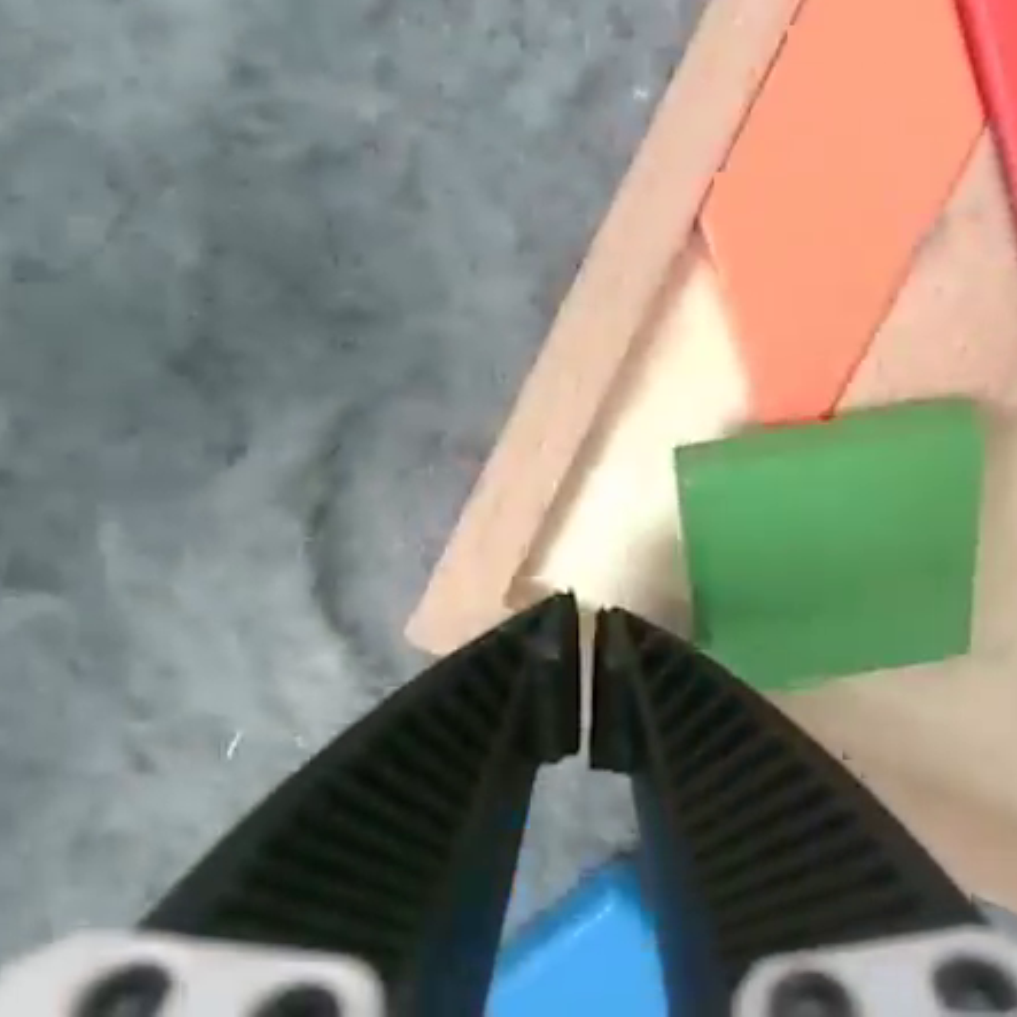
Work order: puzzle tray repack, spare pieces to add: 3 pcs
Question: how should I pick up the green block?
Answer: Open the fingers, straddle two opposite edges of the block and close gently so it doesn't slip or push its neighbour.

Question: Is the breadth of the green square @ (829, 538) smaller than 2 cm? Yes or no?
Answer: No.

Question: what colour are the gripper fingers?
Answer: Black

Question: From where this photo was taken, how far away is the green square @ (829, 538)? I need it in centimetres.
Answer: 13.5 cm.

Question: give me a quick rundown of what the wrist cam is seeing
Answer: A gripper is hovering over the corner of a light wooden tray with flat coloured pieces in it, on a mottled grey surface. Green, orange and red pieces are visible in the tray, and something blue is partly visible below, between the fingers.

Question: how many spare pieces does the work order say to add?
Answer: 3 pcs

